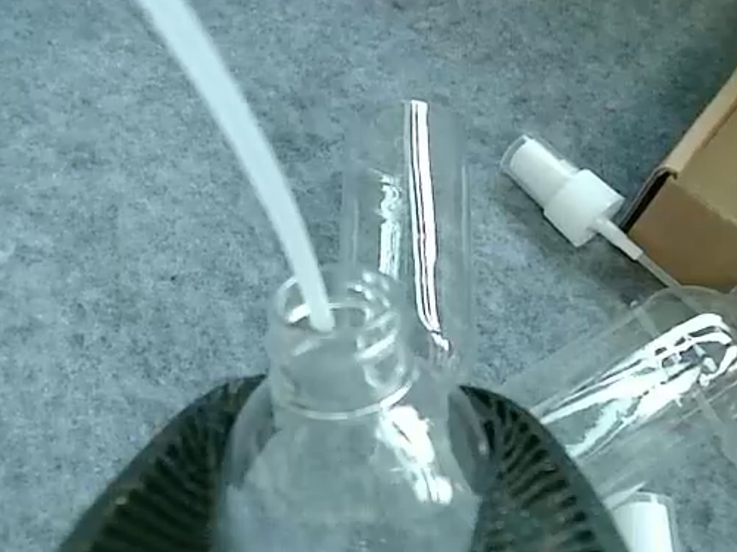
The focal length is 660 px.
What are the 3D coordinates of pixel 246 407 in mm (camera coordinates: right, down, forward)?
(-20, 22, 110)

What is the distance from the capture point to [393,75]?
27.0 centimetres

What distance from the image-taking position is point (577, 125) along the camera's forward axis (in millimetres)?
264

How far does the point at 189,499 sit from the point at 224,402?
2.2 cm

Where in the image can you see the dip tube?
(211,92)

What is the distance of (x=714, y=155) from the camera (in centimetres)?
25.8

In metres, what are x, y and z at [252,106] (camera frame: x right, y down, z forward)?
(-0.045, -0.066, 0.259)

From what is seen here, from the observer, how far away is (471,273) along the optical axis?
0.751 feet

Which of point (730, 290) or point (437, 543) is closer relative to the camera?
point (437, 543)

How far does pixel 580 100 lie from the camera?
27.1 cm

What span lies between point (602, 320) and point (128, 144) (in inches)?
7.12

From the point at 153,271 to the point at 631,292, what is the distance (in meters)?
0.16

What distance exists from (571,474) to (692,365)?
111 millimetres

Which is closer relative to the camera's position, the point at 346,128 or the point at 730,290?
the point at 730,290

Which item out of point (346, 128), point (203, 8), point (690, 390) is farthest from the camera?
point (203, 8)

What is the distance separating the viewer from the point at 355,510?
0.337 ft

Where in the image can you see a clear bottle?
[337, 520]

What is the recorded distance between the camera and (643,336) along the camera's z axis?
0.19m

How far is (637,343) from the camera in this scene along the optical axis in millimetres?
190
